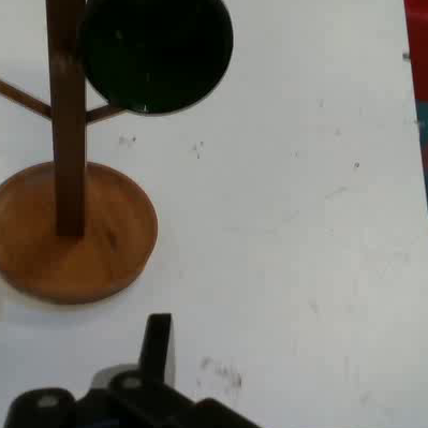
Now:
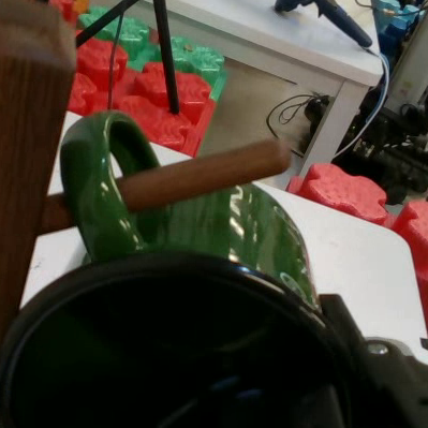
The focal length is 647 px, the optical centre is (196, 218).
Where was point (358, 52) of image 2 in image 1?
out of view
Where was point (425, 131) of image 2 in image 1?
out of view
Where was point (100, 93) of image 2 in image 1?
out of view
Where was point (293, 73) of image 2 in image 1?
out of view
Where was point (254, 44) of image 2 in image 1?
out of view
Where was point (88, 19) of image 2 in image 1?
out of view
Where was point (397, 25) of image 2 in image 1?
out of view
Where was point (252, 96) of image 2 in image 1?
out of view
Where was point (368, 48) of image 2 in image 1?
out of view
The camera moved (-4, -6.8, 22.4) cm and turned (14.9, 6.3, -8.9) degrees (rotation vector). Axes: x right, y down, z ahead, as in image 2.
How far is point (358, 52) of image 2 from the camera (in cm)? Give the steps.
In image 1: out of view, so can't triangulate
Depth by eye ≈ 132.3 cm
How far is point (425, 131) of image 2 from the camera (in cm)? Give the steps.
In image 1: out of view, so can't triangulate
Depth by eye ≈ 212.2 cm
